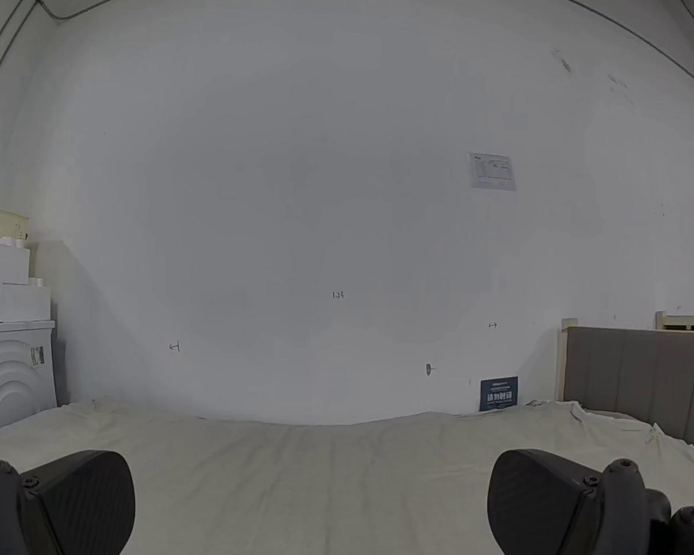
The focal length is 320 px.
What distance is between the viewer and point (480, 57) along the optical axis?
4.345 feet

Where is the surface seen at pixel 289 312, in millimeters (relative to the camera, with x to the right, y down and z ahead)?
(-210, 129, 1159)

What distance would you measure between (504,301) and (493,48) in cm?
132.7

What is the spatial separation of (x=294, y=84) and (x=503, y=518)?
1.532m

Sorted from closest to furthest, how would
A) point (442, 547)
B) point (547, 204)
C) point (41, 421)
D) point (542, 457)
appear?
point (542, 457), point (442, 547), point (41, 421), point (547, 204)

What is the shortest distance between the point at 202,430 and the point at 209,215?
31.92 inches

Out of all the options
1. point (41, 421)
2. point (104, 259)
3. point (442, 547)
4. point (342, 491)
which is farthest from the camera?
point (104, 259)

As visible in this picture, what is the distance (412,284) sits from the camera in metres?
1.196

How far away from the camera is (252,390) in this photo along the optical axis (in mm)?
1116

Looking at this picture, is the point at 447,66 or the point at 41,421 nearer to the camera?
the point at 41,421

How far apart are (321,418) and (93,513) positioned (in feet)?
3.837

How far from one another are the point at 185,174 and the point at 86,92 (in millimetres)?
1003

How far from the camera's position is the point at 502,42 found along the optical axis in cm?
134.8

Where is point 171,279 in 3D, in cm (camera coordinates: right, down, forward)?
(-69.2, 0.1, 114.9)

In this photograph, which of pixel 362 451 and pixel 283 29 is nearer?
pixel 362 451

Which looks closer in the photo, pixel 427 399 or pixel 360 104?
pixel 427 399

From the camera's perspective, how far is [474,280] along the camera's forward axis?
121.1cm

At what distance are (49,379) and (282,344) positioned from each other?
1.055 meters

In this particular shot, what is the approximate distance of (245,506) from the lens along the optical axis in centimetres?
50.5

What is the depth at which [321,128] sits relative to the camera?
124.2 centimetres

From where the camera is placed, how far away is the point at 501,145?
4.188 ft

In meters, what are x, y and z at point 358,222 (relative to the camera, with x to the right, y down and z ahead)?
(0.044, -0.209, 1.208)

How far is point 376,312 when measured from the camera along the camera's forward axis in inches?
46.35
